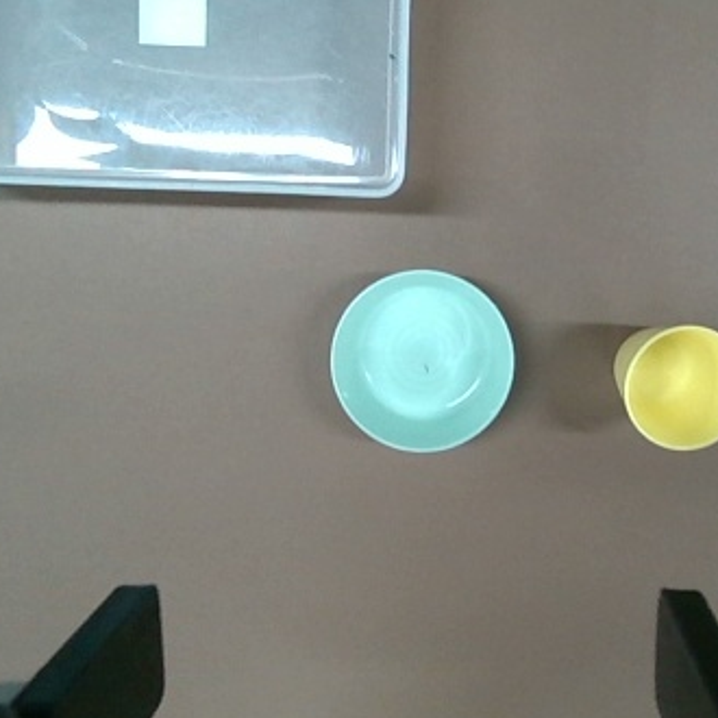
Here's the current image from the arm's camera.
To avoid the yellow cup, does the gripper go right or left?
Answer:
left
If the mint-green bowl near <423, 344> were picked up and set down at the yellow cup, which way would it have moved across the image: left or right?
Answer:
right
